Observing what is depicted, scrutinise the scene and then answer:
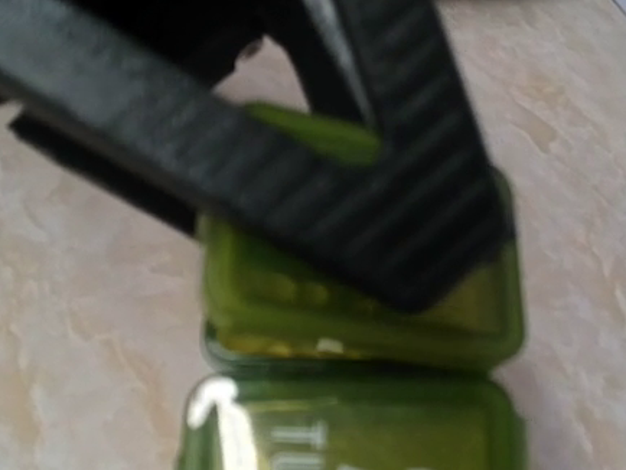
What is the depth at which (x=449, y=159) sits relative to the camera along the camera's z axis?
0.07 metres

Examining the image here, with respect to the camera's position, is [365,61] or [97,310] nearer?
[365,61]

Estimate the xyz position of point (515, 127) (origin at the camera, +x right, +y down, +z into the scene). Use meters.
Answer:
(0.126, -0.067, 0.446)

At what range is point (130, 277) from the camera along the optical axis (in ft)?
1.01

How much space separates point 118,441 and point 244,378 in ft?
0.65

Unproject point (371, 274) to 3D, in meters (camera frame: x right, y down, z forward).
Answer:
(0.006, 0.004, 0.070)

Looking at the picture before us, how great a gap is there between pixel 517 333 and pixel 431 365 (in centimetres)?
1.1

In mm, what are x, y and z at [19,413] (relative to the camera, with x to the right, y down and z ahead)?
(-109, 66, 259)

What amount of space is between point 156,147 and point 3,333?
23.8cm

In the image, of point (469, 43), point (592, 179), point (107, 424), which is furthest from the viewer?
point (469, 43)

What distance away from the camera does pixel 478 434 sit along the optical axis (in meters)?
0.08

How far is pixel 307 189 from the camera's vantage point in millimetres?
69

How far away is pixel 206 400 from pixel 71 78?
4.0 cm

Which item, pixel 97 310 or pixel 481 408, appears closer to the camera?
pixel 481 408

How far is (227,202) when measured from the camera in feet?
0.22

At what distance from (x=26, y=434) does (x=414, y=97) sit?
9.22 inches

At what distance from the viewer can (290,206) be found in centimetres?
6.9

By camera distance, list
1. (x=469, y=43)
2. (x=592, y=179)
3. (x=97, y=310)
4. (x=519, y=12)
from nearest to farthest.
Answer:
(x=97, y=310), (x=592, y=179), (x=469, y=43), (x=519, y=12)

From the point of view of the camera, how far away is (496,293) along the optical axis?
8.5 centimetres

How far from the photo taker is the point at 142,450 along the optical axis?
0.27m

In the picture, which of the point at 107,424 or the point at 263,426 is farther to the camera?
the point at 107,424

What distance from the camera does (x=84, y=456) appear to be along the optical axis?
25.7 centimetres

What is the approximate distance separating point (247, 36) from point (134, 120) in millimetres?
75
